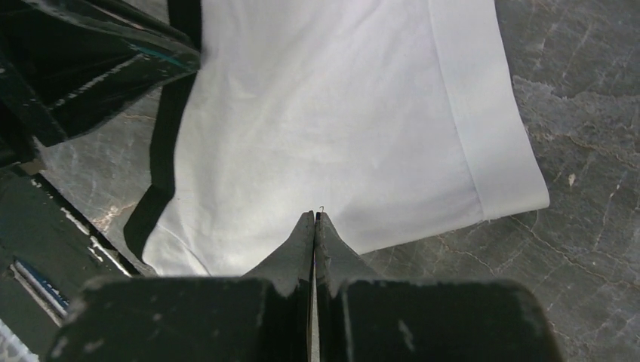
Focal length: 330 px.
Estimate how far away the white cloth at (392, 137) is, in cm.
19.5
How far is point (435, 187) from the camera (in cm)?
17.9
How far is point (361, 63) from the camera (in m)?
0.184
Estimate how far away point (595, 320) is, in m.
0.169
